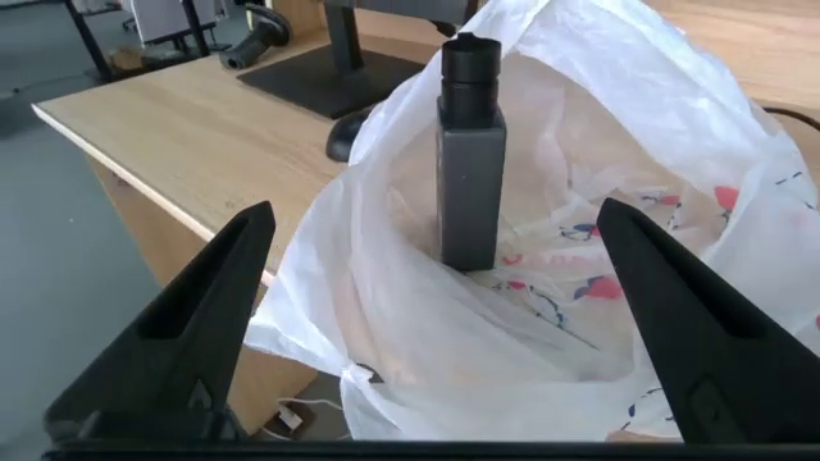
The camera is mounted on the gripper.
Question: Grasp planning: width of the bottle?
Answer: 3.6 cm

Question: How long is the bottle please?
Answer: 14.1 cm

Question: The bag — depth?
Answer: 22.6 cm

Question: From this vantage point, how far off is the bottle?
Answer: 23.0 cm

